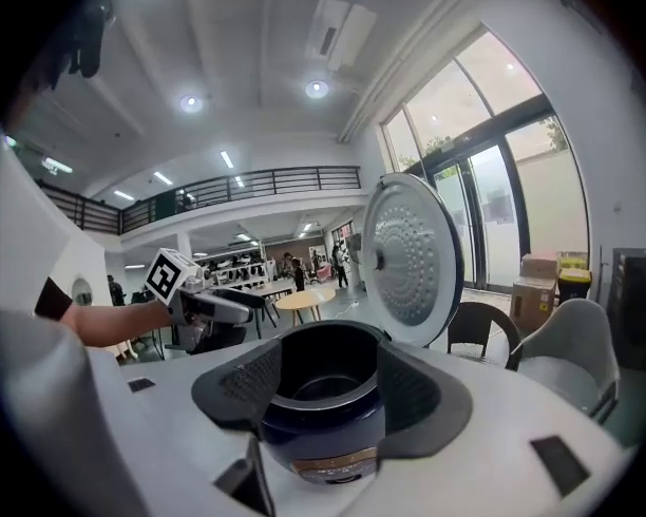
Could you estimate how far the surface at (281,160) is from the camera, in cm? Roughly 796.2 centimetres
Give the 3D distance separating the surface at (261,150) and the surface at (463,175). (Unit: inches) Roughly 368.9 inches
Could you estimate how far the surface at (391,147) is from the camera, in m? Roughly 6.545 metres
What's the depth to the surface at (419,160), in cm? Roughly 513.2 centimetres
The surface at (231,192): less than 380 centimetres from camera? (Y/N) N
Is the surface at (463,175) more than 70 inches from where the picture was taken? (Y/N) Y
